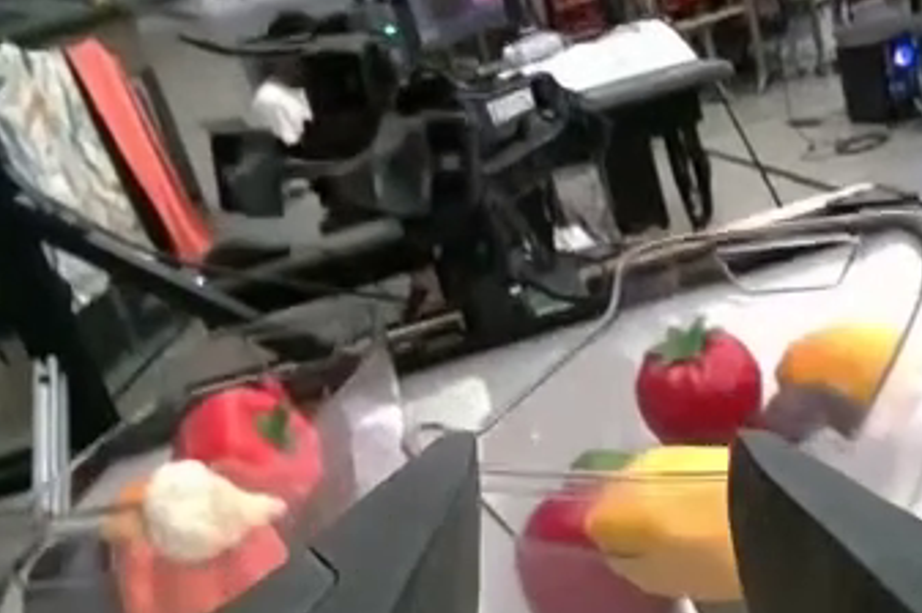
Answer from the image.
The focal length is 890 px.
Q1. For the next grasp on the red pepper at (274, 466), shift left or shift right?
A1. Should be left.

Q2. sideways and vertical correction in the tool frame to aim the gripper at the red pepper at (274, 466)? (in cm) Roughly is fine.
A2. Move 13 cm to the left and 17 cm down.

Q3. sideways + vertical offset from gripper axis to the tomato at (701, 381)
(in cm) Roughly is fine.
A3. In the gripper's own frame, pointing the fingers straight at the tomato at (701, 381) calls for a shift of 8 cm to the right and 12 cm down.

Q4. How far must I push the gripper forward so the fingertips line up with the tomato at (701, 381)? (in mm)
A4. The tomato at (701, 381): 302 mm.

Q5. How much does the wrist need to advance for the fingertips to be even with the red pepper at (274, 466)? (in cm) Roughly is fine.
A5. About 30 cm, forward only.

